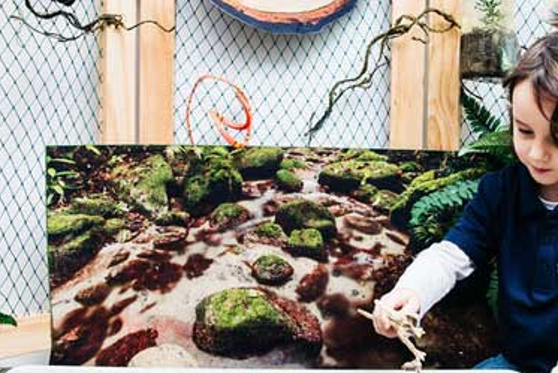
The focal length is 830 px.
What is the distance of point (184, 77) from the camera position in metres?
2.47

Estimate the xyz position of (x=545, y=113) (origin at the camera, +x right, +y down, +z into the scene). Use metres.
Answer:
(0.47, -0.13, 1.44)

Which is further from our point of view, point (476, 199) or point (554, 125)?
point (476, 199)

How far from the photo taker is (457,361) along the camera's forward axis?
1.92 metres

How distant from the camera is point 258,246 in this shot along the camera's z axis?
1973 mm

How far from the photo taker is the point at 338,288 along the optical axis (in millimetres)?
1958

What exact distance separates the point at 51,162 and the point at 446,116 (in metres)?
1.02

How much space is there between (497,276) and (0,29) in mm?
1508

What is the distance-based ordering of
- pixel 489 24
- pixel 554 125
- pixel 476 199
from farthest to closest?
pixel 489 24 → pixel 476 199 → pixel 554 125

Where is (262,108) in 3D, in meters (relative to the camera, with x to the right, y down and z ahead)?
(-0.05, -0.23, 2.49)

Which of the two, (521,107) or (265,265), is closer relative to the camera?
(521,107)

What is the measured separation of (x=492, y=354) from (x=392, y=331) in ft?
1.82

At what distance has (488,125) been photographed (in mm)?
2030

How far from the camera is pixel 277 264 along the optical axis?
6.45 feet

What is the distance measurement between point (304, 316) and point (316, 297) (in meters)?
0.05

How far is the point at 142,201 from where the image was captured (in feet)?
6.51

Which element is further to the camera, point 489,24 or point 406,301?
point 489,24

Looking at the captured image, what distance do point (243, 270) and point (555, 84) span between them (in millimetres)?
884

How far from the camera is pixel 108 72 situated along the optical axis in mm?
2290

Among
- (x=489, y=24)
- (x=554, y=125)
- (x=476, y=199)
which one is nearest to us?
(x=554, y=125)

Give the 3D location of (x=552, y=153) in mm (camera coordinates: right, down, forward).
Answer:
(497, -59, 1472)

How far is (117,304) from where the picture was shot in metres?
1.98

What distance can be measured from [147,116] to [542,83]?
1.22 metres
